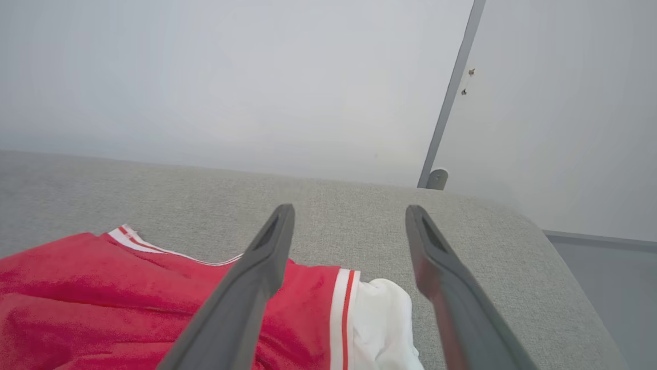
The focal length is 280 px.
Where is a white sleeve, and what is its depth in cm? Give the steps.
Position in the image: (383, 350)
Endpoints: (353, 327), (411, 323)
Apparent size = √((411 − 353)² + (327 − 323)²) = 58 px
True size ≈ 4.2 cm
Depth = focal length × true size ÷ apparent size = 280 × 4.2 ÷ 58 = 20.3 cm
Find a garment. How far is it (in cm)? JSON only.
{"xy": [93, 297], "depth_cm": 18.9}
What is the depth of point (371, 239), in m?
0.314
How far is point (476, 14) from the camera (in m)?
0.430
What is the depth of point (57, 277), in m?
0.190
